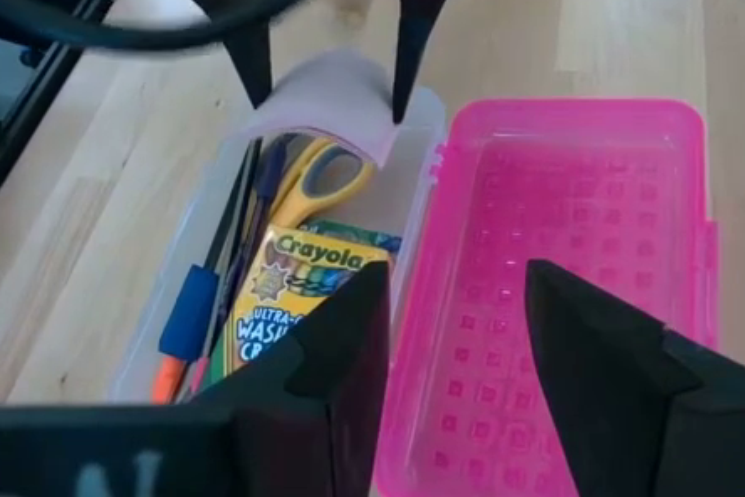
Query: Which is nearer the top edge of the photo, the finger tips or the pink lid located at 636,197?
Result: The pink lid located at 636,197 is nearer the top of the photo than the finger tips.
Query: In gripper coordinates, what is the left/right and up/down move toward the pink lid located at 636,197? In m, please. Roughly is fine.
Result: Shift 0.11 m right and 0.05 m down.
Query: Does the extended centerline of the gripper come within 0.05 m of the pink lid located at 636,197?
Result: No.
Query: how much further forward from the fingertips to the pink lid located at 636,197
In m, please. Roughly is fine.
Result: Something like 0.18 m.
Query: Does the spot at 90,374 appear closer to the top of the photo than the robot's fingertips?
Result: No.
